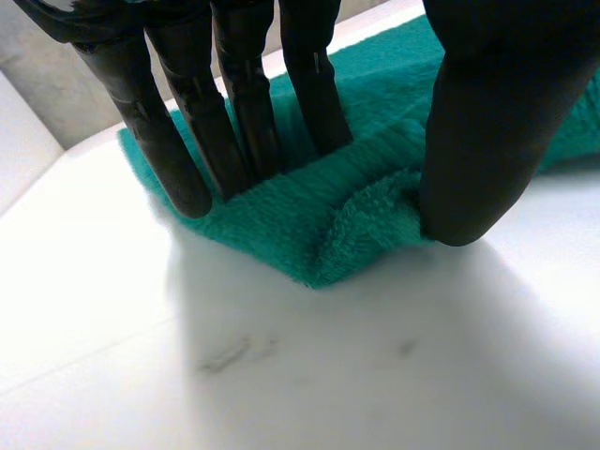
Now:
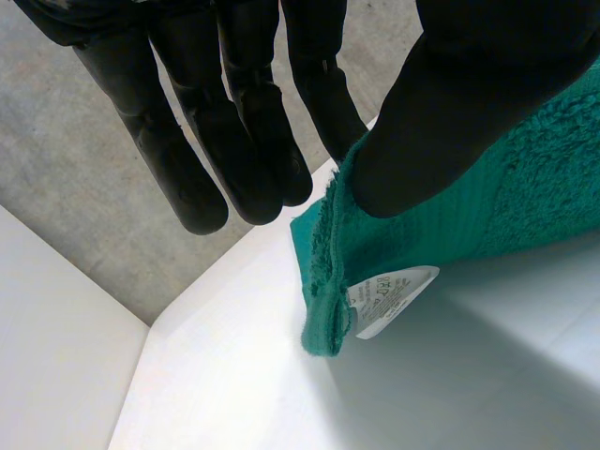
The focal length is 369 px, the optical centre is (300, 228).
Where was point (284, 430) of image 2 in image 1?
[148, 242]
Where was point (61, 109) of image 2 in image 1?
out of view
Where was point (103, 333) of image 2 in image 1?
[3, 133]
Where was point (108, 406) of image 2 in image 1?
out of view
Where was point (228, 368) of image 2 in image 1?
[121, 190]
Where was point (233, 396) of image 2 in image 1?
[115, 211]
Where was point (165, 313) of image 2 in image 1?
[85, 142]
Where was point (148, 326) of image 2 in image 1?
[63, 149]
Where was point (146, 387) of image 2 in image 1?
[37, 197]
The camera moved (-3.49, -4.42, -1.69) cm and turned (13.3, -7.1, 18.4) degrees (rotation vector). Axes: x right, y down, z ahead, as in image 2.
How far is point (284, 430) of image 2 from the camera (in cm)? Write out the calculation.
Same point in image 1: (148, 242)
Lens distortion: small
With the camera's turn undone = (148, 242) rotated by (-13.3, 7.1, -18.4) degrees = (218, 368)
Parallax in x = 218 - 284 = -66 px
Pixels from centre = 218 - 300 = -82 px
Depth = (focal length × move right - pixels from centre × move ahead) / parallax = (369 × (-3.49) - (-82) × (-1.69)) / (-66) = (-1287.81 - 138.58) / (-66) = -1426.39 / (-66) = 21.6 cm
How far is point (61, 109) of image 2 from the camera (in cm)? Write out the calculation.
Same point in image 1: out of view, so can't triangulate
Depth by eye ≈ 56.3 cm
